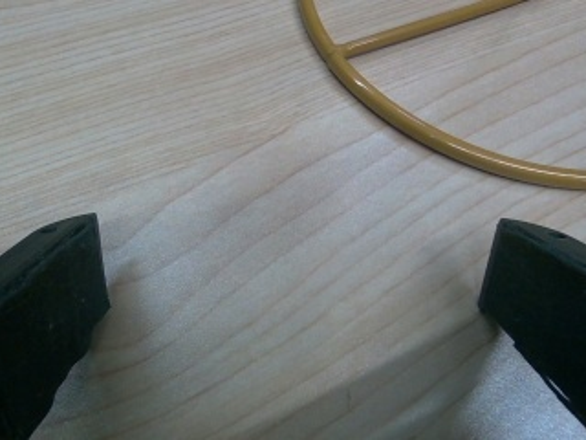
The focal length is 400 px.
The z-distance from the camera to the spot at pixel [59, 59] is 14 cm.
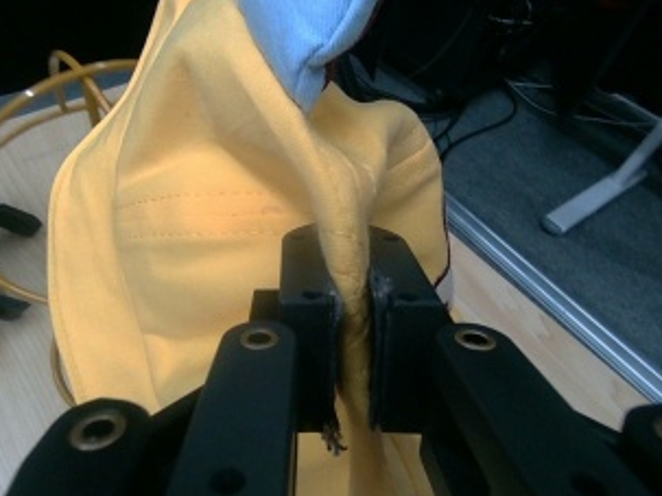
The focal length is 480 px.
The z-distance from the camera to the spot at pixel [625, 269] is 136 cm.
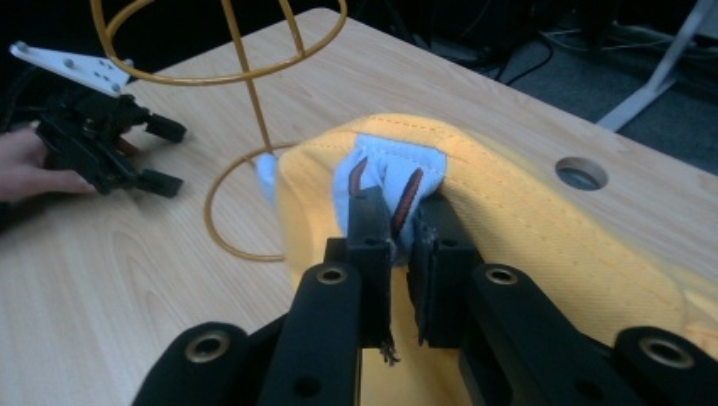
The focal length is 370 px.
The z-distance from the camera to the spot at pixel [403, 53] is 56 cm.
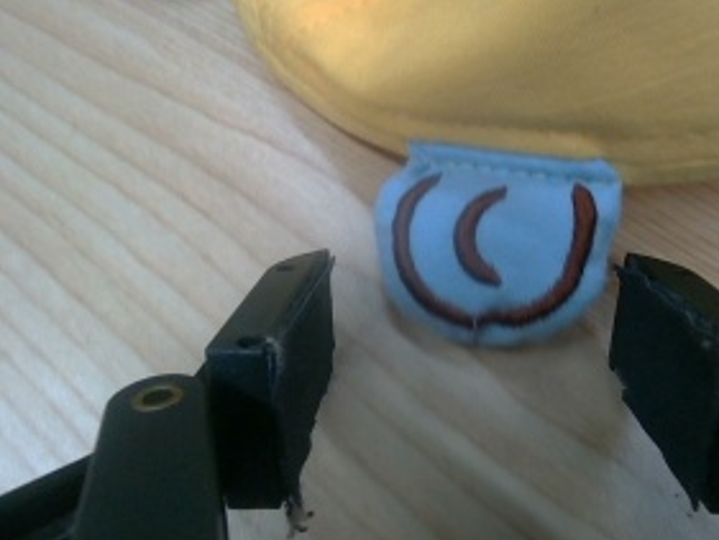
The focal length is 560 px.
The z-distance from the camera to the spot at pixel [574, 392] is 10 cm.
